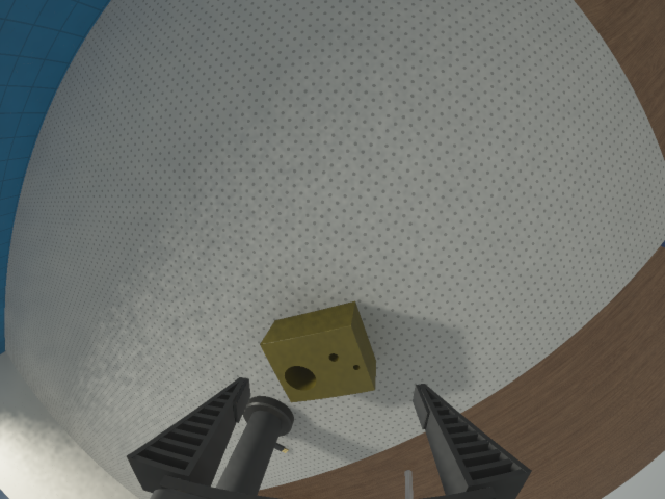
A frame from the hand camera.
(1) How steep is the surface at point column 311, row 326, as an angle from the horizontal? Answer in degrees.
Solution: 90°
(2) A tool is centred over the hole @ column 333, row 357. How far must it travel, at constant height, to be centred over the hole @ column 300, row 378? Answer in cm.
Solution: 5.8 centimetres
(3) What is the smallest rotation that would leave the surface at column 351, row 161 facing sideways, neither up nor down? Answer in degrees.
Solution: 90°
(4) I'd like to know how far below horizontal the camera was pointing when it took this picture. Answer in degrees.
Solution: 72°
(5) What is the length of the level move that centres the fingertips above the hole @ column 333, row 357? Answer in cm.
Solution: 10.1 centimetres
